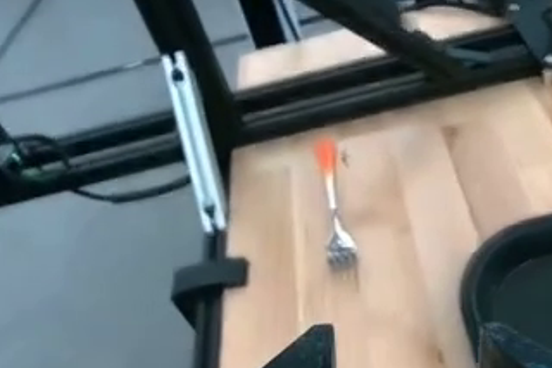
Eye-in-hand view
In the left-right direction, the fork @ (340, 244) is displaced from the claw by 2.7 centimeters to the left.
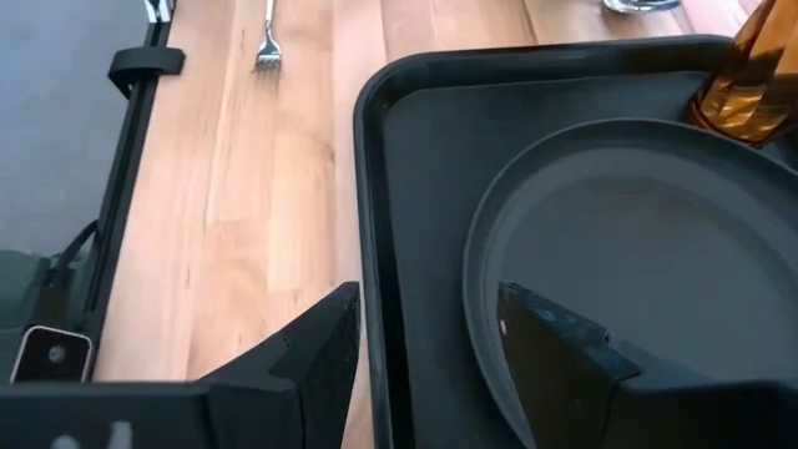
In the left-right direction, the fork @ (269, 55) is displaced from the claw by 12.4 centimeters to the left.
